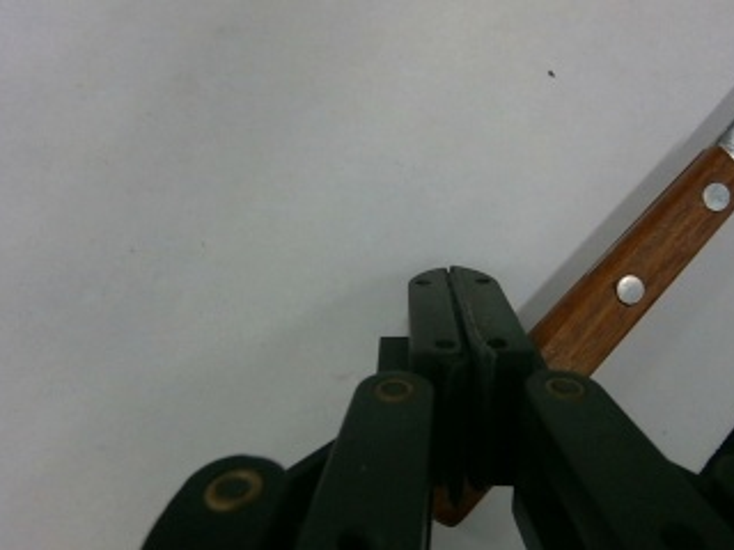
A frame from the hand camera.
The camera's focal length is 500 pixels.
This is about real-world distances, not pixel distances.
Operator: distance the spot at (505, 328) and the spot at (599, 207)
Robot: Roughly 52 mm in a straight line.
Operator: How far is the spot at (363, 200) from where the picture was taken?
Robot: That's 112 mm.
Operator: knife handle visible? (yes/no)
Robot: yes
